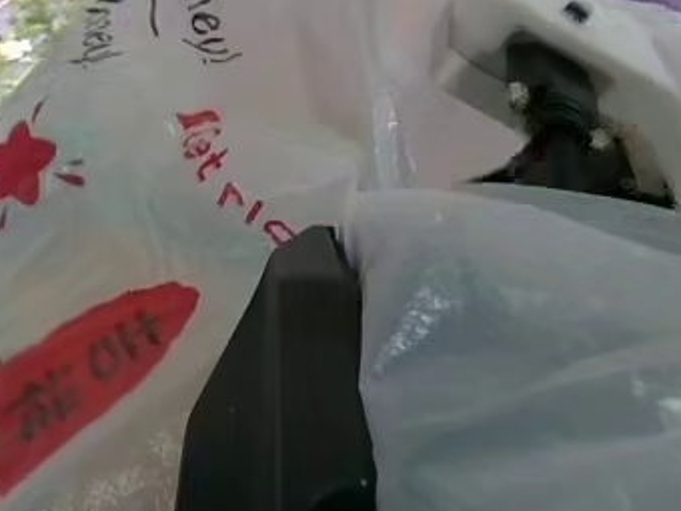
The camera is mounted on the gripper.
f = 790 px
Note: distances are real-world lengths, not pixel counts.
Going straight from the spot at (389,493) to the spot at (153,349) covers five centimetres.
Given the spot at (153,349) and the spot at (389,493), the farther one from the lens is the spot at (153,349).
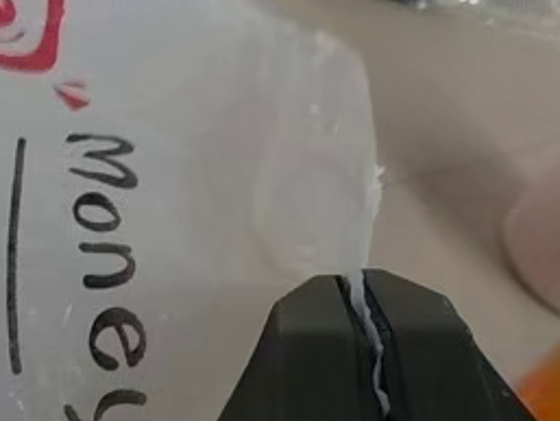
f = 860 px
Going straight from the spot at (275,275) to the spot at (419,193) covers thirty centimetres.
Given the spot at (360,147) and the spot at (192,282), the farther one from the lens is the spot at (360,147).
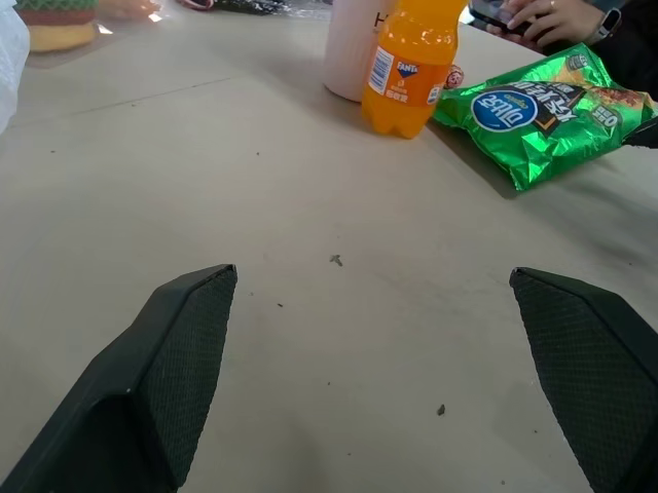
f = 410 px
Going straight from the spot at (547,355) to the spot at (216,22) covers forty-five centimetres.
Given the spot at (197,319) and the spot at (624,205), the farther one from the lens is the spot at (624,205).
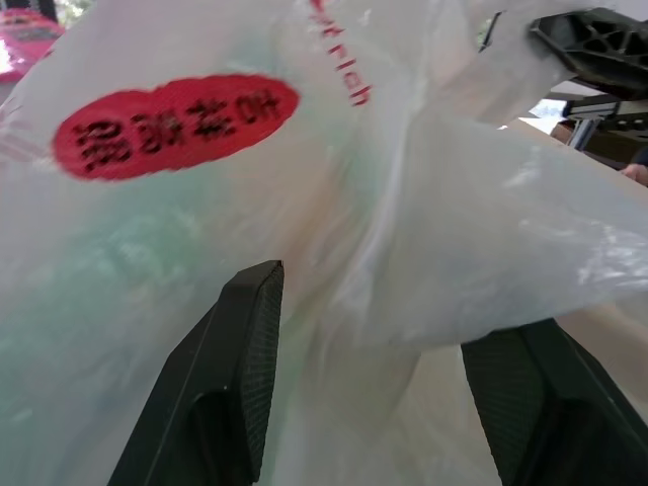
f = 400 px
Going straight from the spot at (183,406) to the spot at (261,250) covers six centimetres.
